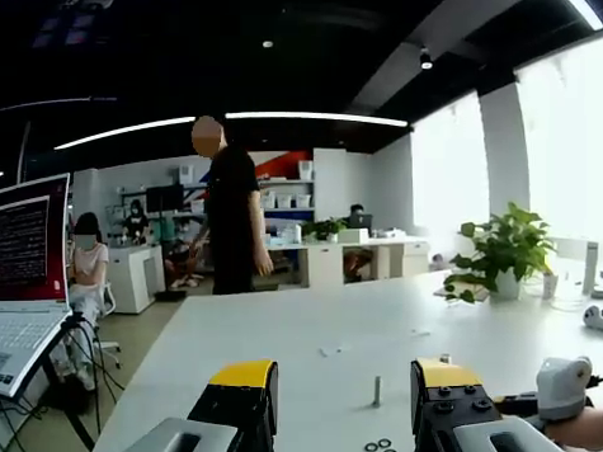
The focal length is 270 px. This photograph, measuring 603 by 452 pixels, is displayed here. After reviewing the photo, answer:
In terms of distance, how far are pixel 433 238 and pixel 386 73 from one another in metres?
2.374

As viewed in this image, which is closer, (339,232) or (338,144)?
(339,232)

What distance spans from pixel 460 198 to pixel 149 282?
4175mm

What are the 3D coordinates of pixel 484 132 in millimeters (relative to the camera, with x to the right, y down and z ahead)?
(2045, -1128, 2418)

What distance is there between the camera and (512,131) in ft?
6.551

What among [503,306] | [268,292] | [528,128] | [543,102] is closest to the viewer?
[503,306]

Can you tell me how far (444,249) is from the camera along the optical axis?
3212 mm

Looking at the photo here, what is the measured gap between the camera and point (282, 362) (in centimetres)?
52.1

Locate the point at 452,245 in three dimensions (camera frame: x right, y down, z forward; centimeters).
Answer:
(194.1, 23.6, 306.1)

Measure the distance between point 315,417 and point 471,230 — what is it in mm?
838

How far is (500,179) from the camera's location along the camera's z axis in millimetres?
2220

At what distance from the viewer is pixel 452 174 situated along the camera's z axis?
3.097 metres

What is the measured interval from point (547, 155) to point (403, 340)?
244.3 cm

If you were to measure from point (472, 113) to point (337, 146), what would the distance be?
280.4 cm

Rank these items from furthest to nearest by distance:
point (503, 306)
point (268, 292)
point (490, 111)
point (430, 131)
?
point (430, 131), point (490, 111), point (268, 292), point (503, 306)

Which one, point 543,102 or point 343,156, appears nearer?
point 543,102

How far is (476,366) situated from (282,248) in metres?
2.689

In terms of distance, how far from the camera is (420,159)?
12.620 feet

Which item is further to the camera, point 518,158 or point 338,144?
point 338,144

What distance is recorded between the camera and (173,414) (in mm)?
322

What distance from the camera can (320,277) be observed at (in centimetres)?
297.3

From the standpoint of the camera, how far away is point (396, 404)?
1.122 ft

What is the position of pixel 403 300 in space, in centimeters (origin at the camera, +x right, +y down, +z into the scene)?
(36.2, 26.7, 88.7)
